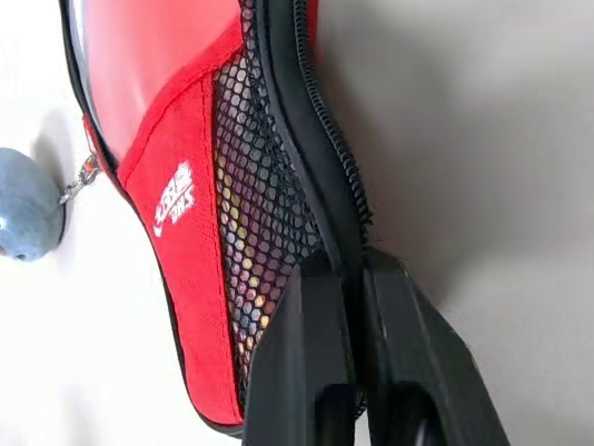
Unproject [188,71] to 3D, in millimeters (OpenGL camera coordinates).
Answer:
(-32, 45, -130)

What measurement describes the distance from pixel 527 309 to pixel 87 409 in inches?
11.23

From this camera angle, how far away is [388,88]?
4.47 inches

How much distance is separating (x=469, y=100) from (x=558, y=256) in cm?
3.9

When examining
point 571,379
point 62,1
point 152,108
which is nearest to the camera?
point 571,379

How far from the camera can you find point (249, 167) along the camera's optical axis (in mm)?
106

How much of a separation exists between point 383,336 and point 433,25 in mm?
77

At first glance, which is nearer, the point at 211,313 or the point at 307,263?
the point at 307,263

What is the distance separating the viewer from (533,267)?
9.5 cm

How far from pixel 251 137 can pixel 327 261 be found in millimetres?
39

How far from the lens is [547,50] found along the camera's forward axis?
90mm

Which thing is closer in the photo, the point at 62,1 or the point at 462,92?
the point at 462,92

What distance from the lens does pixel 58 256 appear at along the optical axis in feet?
1.055

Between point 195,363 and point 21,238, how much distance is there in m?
0.218

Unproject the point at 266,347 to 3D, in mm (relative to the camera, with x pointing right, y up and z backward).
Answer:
(-5, -19, -68)

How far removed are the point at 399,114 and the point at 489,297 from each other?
1.96 inches

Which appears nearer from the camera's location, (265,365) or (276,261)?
(265,365)

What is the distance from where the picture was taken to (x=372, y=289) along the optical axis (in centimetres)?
7.4

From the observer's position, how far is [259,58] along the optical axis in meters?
0.096

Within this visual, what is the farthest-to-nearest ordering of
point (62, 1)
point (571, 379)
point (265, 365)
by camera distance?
point (62, 1) → point (571, 379) → point (265, 365)

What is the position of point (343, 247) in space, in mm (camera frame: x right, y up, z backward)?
(9, -5, -83)

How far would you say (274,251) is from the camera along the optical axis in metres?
0.101

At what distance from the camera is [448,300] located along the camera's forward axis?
0.107 metres
